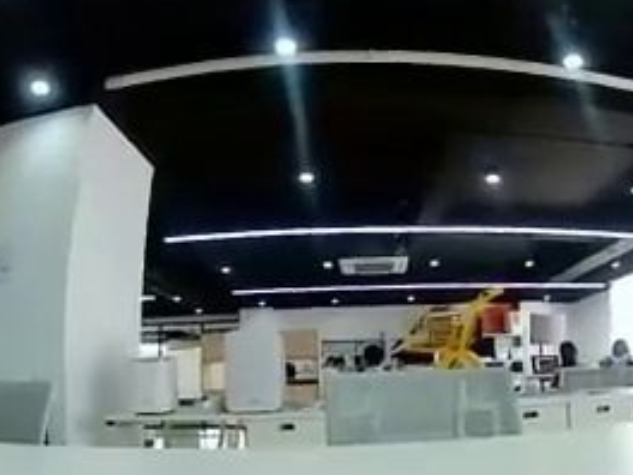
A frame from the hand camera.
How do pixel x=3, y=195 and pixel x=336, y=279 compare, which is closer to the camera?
Pixel x=3, y=195
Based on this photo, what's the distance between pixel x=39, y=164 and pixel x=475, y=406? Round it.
9 ft
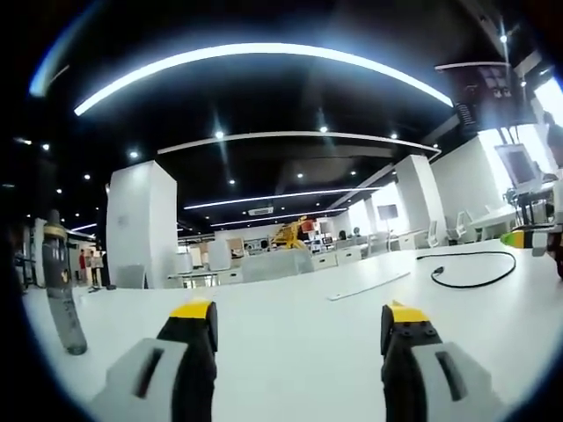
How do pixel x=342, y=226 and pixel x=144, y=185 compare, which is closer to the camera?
Pixel x=144, y=185
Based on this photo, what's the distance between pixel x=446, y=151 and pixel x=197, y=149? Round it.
20 ft
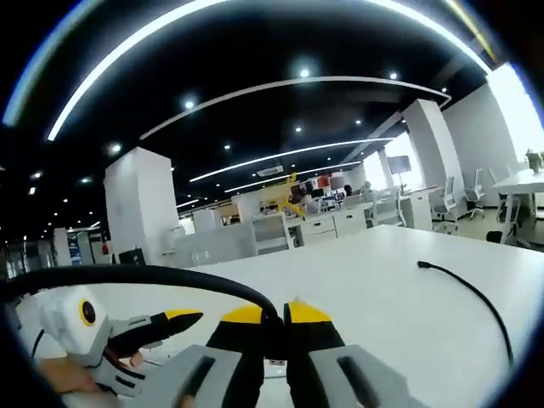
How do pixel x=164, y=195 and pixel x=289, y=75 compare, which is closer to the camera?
Pixel x=289, y=75
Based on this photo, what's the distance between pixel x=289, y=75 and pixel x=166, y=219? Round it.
10 ft
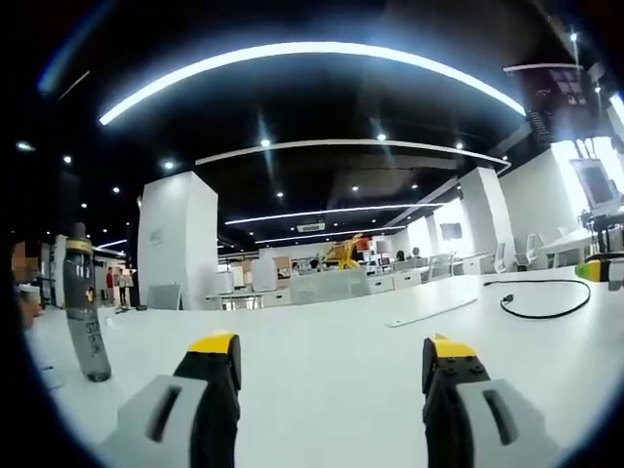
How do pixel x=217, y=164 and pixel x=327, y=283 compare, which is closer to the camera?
Pixel x=327, y=283
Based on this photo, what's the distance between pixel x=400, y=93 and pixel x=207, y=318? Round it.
10 ft
